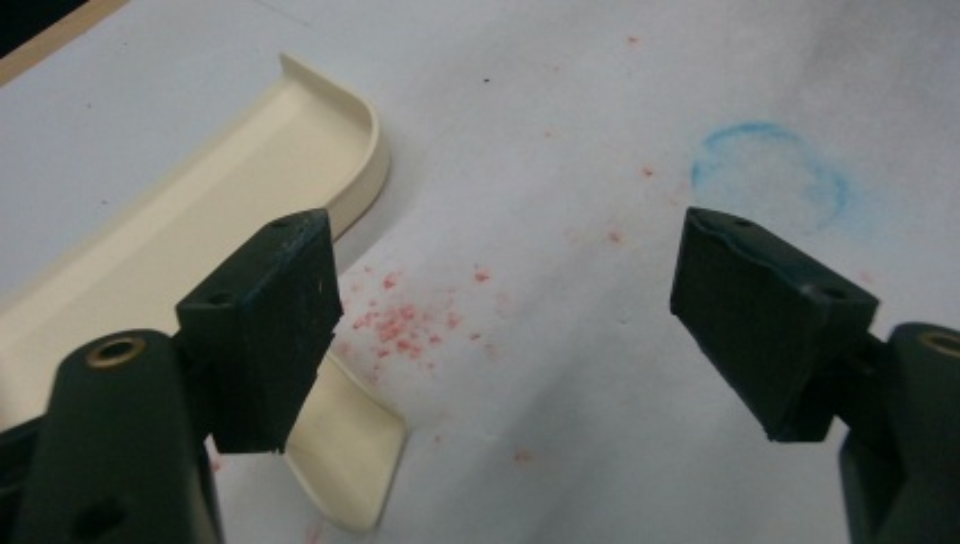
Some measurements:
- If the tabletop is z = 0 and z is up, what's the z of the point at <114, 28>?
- about 0.000 m
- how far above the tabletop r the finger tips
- about 0.051 m
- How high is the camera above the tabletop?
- about 0.141 m
